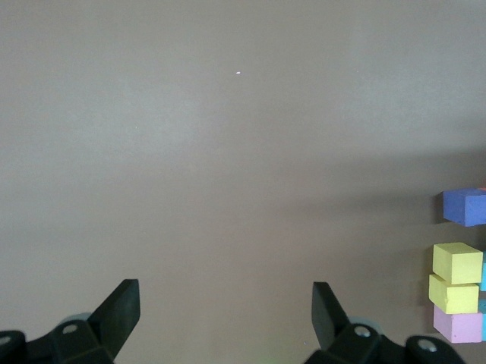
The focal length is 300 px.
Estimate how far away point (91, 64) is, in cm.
58.2
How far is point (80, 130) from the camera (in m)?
0.60
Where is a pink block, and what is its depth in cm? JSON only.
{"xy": [459, 327], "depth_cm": 59.8}
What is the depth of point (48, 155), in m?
0.61
